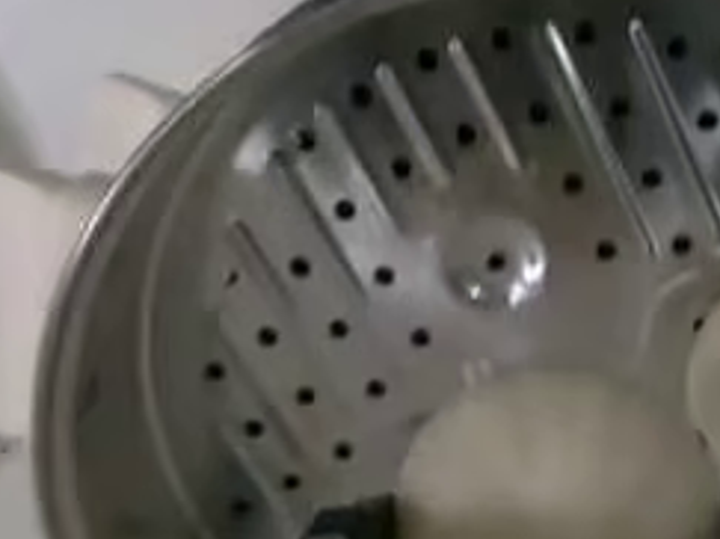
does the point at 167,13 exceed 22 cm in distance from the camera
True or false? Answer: True
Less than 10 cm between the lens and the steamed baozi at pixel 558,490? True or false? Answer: False
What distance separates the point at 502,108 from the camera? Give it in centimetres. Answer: 29.7 cm
